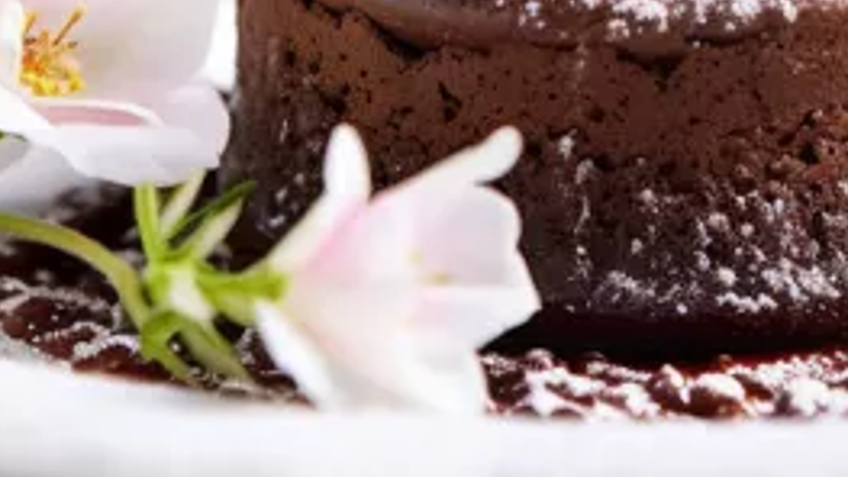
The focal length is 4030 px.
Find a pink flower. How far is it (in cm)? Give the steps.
Position in the image: (401, 282)
Endpoints: (304, 391), (520, 140)
Span in pixels = sqrt((520 - 304)**2 + (391 - 140)**2) = 331 px
Physical span ~ 2.7 cm
Depth = focal length * physical span / span in pixels = 4030 * 2.7 / 331 = 32.9 cm
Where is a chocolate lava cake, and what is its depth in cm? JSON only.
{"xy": [685, 46], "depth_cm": 37.3}
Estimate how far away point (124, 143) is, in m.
0.361
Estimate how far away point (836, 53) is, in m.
0.379
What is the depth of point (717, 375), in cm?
37.2
